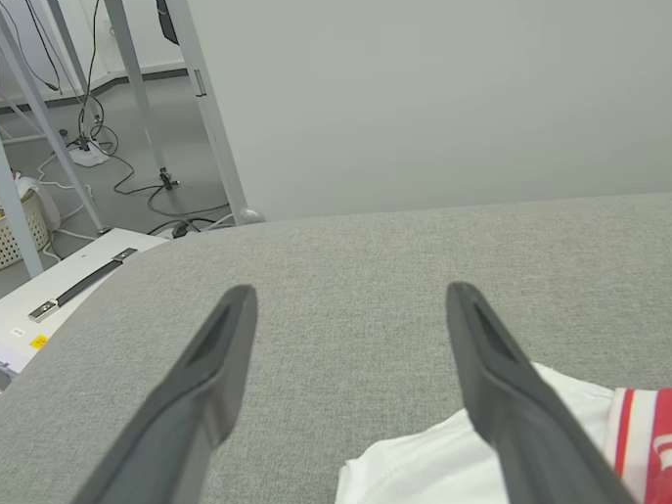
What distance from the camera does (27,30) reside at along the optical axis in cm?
202.4

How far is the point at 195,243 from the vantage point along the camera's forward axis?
1.428 ft

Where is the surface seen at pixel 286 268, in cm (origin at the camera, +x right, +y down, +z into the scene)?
(-3.7, 1.3, 35.4)

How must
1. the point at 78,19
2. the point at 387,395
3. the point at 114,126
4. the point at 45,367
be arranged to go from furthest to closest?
the point at 78,19, the point at 114,126, the point at 45,367, the point at 387,395

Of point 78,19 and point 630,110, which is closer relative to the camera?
point 630,110

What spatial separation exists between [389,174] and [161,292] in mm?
362

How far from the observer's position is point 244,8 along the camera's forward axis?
21.65 inches

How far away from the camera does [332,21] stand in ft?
1.774

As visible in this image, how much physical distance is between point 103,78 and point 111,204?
5.311 ft

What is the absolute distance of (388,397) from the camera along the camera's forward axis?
237mm

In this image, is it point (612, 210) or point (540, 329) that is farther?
point (612, 210)

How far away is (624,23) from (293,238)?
40.6cm

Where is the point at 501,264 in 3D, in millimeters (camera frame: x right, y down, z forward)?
(109, 9, 315)

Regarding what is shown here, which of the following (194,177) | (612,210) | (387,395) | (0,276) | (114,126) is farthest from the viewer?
(114,126)

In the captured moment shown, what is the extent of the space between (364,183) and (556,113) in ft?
0.802

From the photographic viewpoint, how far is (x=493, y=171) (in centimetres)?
60.2

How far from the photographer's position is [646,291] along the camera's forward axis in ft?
0.891

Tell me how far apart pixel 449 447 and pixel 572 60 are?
478 mm

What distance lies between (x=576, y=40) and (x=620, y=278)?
1.093 feet

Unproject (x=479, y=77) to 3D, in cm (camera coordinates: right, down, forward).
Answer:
(16.2, -19.7, 54.3)

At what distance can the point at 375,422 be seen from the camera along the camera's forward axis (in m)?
0.227

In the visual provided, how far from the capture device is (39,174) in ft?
5.501

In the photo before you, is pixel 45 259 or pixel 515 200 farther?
pixel 45 259
